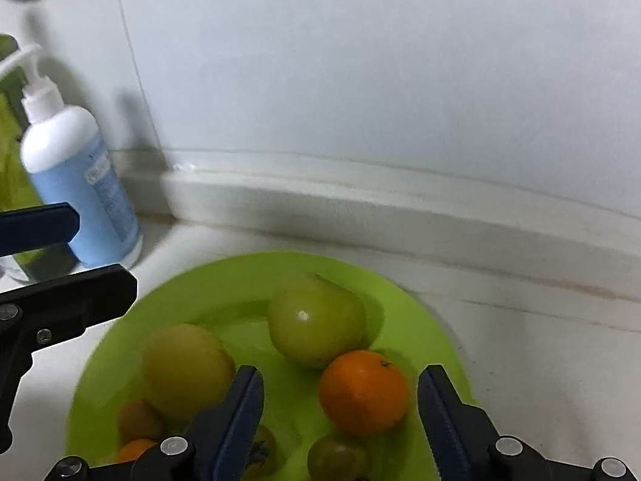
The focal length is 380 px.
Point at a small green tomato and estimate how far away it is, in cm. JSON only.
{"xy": [339, 463], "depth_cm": 14.5}
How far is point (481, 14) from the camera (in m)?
0.14
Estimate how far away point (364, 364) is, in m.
0.17
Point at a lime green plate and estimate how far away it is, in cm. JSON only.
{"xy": [415, 317], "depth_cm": 20.4}
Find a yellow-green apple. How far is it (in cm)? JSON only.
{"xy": [186, 369], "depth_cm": 15.9}
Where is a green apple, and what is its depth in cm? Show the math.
Pixel: (315, 326)
Endpoints: (298, 365), (337, 285)
Size in pixels = √((337 − 298)² + (365 − 285)²) = 89 px
Real size ≈ 4.4 cm
Depth = focal length × real size ÷ size in pixels = 380 × 4.4 ÷ 89 = 18.8 cm
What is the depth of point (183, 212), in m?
0.29
